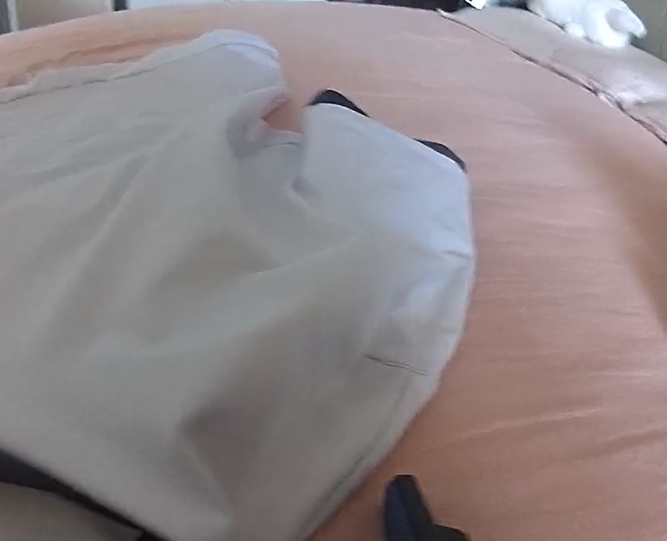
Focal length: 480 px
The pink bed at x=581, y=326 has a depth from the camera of 18 cm.
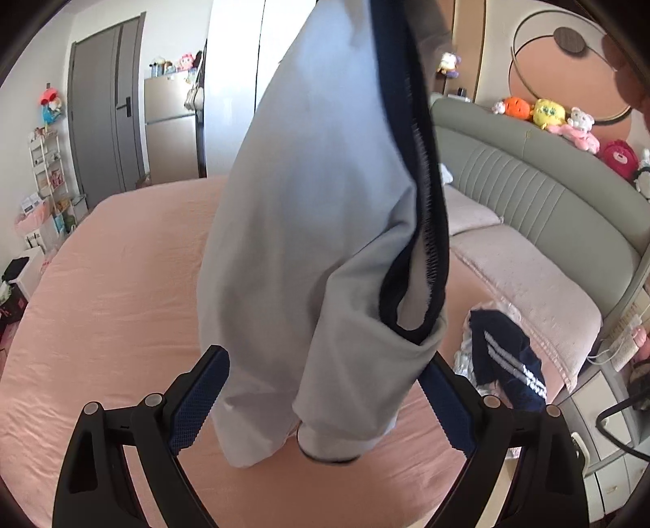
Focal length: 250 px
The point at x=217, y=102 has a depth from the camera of 138 cm.
